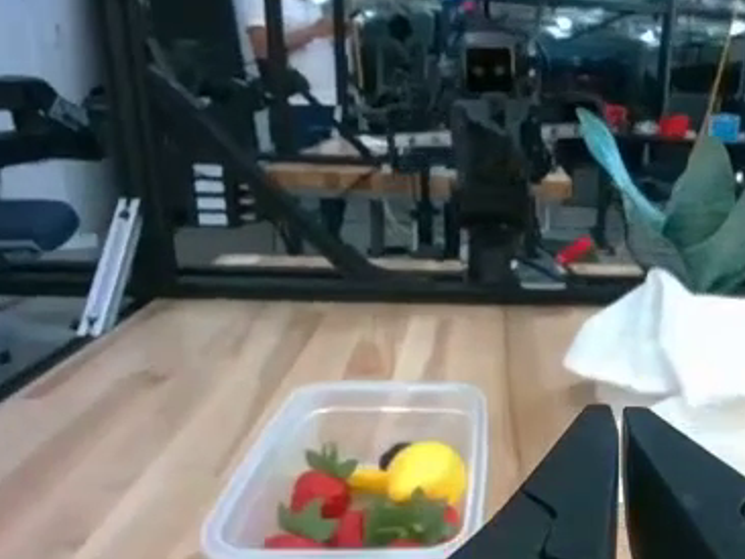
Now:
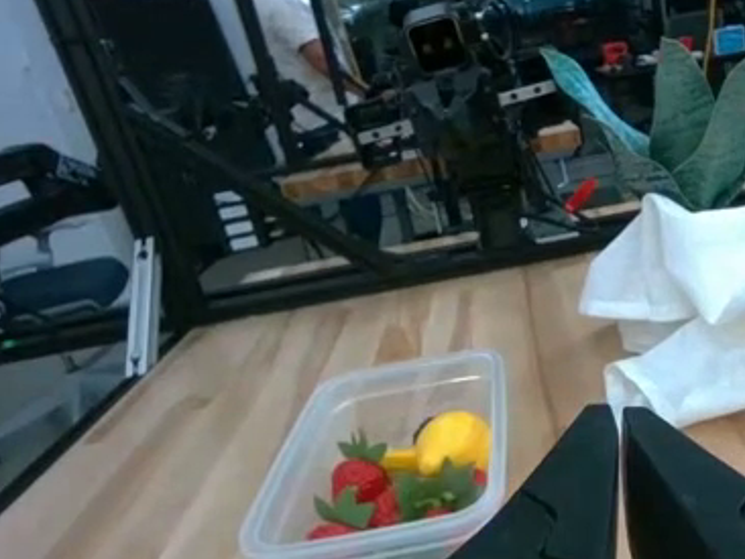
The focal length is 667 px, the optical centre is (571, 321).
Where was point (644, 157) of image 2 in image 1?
[657, 233]
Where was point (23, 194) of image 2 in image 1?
[8, 125]
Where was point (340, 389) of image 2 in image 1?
[316, 396]
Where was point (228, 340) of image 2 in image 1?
[193, 319]
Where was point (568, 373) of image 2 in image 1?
[541, 424]
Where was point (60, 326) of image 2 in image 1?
[15, 268]
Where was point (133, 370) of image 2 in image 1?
[86, 330]
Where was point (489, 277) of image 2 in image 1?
[469, 310]
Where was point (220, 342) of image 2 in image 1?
[184, 320]
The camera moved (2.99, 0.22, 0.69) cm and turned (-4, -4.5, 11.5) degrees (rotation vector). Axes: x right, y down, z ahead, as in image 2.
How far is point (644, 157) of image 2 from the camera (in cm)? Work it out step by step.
Match in image 1: (657, 233)
Lens distortion: small
Without the rotation = (657, 233) rotated by (4, 4.5, -11.5) degrees = (687, 163)
Parallax in x = 687 - 644 = 43 px
Pixels from centre = 687 - 571 = 116 px
Depth = (focal length × move right - pixels from centre × move ahead) / parallax = (667 × 2.99 - 116 × 0.69) / 43 = (1994.33 - 80.04) / 43 = 1914.29 / 43 = 44.5 cm
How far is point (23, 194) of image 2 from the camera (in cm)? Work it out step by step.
Match in image 1: (8, 125)
Lens distortion: too large to triangulate
Depth ≈ 71.9 cm
